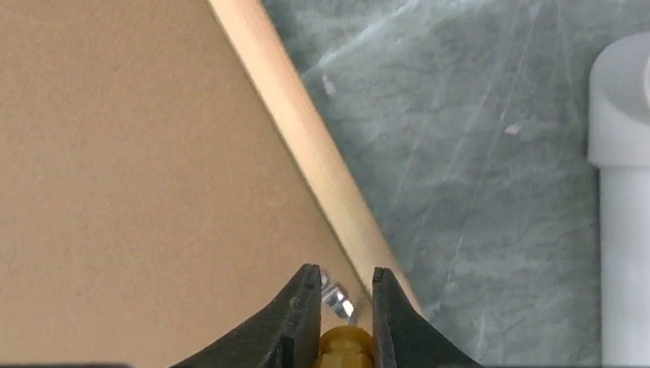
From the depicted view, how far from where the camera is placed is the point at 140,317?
0.210 m

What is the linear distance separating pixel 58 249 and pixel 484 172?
0.171 meters

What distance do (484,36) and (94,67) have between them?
0.149 m

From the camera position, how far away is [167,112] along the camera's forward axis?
20.1 centimetres

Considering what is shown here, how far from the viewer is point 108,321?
8.24 inches

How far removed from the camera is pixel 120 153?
0.202 meters

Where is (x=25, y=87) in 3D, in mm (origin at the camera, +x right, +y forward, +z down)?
(-109, 197, -35)

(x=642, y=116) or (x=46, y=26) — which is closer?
(x=642, y=116)

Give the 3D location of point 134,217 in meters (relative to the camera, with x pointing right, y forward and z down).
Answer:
(-0.073, 0.205, 0.013)

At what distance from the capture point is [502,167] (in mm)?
210

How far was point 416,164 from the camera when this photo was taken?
20.8 cm

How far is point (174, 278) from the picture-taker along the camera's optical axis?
0.684 ft

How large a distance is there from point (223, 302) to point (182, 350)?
2.7 cm

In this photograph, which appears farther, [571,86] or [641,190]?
[571,86]

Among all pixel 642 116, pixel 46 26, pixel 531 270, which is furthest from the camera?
pixel 531 270

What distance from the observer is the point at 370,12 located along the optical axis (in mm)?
200

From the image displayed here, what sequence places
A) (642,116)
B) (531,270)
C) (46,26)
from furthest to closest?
(531,270) → (46,26) → (642,116)

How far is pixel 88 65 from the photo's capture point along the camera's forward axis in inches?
7.79

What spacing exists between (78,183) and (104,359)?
7.1 centimetres

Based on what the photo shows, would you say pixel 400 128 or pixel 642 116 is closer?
pixel 642 116

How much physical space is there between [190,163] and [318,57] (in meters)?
0.064

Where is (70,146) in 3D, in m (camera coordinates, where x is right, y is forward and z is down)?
(-0.095, 0.201, -0.014)

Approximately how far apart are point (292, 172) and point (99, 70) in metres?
0.080
